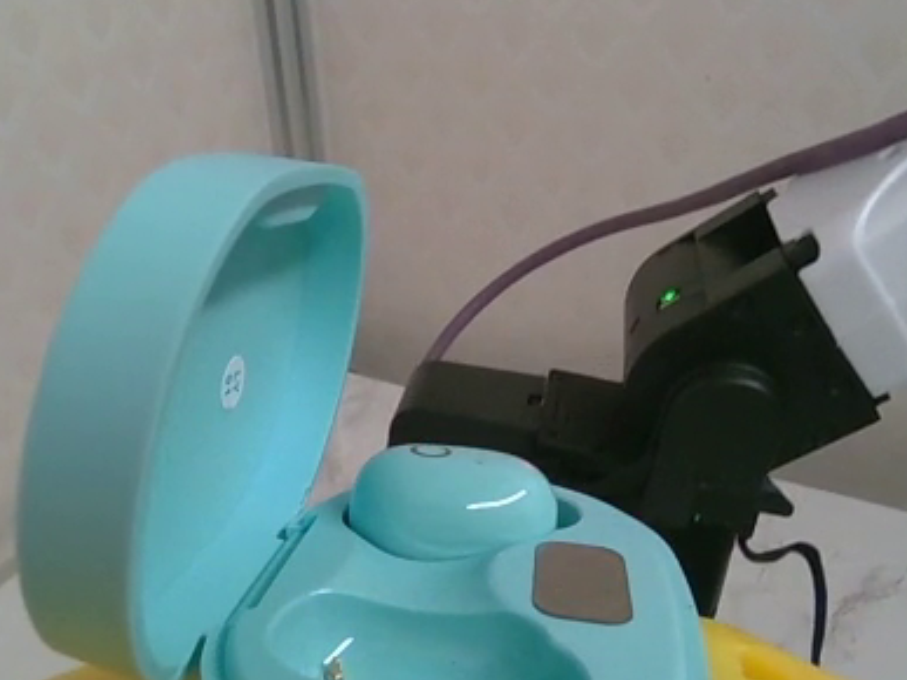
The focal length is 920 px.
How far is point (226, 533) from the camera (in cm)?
8.5
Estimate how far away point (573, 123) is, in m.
0.72
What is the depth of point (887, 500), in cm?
73.7
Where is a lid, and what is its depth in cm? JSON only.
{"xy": [191, 514], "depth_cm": 7.8}
